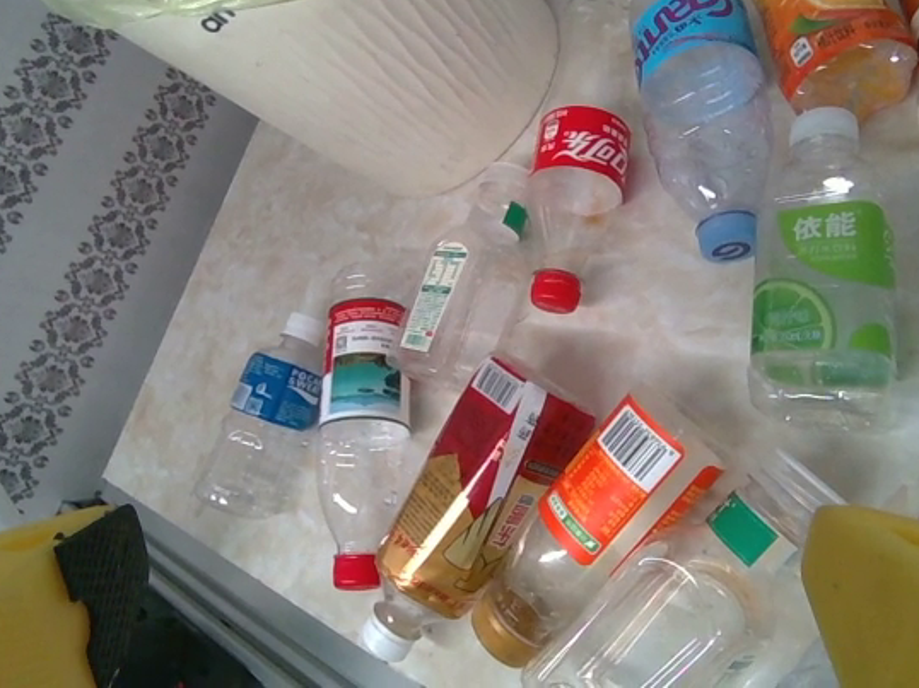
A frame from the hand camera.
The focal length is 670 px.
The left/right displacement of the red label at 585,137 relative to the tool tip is 2.8 in right.
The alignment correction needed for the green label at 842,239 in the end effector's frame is 6.6 in right and 1.5 in down.
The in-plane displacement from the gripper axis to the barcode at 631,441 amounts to 3.0 in right and 5.1 in down.
